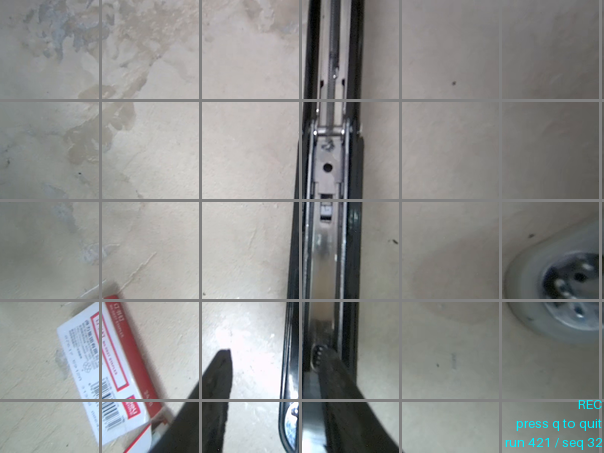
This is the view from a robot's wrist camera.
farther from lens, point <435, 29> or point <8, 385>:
point <8, 385>
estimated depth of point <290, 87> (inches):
5.3
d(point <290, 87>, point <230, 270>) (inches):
3.9
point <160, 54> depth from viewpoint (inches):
5.8
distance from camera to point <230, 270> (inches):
5.4
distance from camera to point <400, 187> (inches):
5.1
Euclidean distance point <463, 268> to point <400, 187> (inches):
1.7
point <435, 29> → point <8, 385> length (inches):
12.9
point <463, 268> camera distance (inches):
4.9
